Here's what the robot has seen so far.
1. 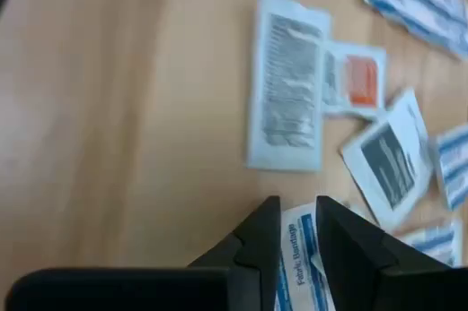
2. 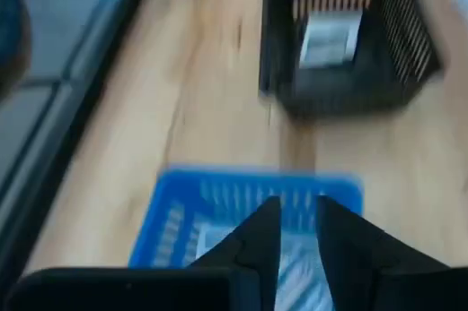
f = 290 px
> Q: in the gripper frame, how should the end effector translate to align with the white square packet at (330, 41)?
Right: 40 mm / up: 67 mm.
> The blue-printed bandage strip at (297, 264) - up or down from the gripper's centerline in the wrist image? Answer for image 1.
Down.
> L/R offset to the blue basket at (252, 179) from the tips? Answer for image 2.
Left: 21 mm.
